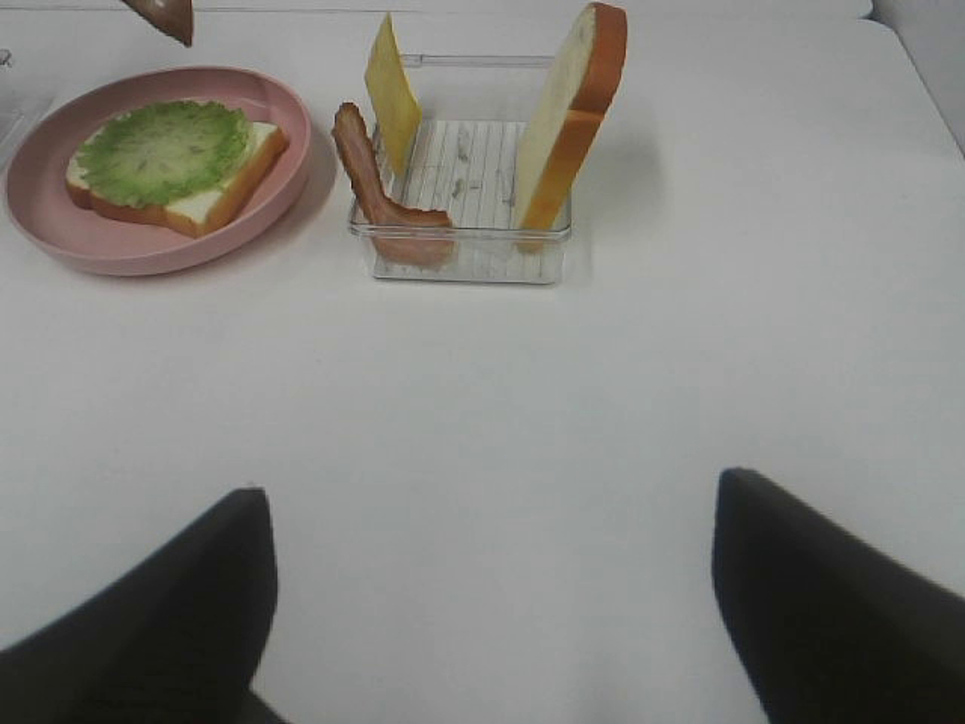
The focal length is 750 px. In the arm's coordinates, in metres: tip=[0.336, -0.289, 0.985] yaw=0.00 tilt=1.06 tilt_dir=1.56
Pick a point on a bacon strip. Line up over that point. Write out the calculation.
Bacon strip: at (427, 252)
Spot straight below the gripper: below the picture
Offset right in the picture ≈ -0.024 m
Offset up in the picture ≈ 0.276 m
Picture right, in the arm's axes = (cos(yaw), sin(yaw)) = (cos(0.00), sin(0.00)) = (1.000, 0.000)
Picture up, in the arm's axes = (-sin(yaw), cos(yaw)) = (0.000, 1.000)
Move = offset right * picture right + offset up * picture up = -0.024 * (1.000, 0.000) + 0.276 * (0.000, 1.000) = (-0.024, 0.276) m
Goal = tip + move = (0.336, -0.289) + (-0.024, 0.276) = (0.312, -0.013) m
Length of the move = sqrt((-0.024)^2 + 0.276^2) = 0.277 m
Lined up already (within 0.02 m)? 0.277 >= 0.02, so no
